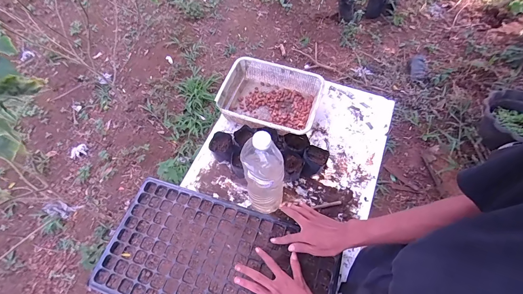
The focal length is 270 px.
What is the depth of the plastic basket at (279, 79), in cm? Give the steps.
Edges: (221, 84), (317, 108)
Actual size ≈ 30.5 cm
Size in the image = sqrt((317 - 221)^2 + (108 - 84)^2) = 99 px
Depth = focal length * actual size / size in the image = 270 * 30.5 / 99 = 83.2 cm
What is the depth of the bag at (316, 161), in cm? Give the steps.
Edges: (318, 146), (306, 177)
Actual size ≈ 9.0 cm
Size in the image = sqrt((318 - 306)^2 + (177 - 146)^2) = 33 px
Depth = focal length * actual size / size in the image = 270 * 9.0 / 33 = 73.6 cm
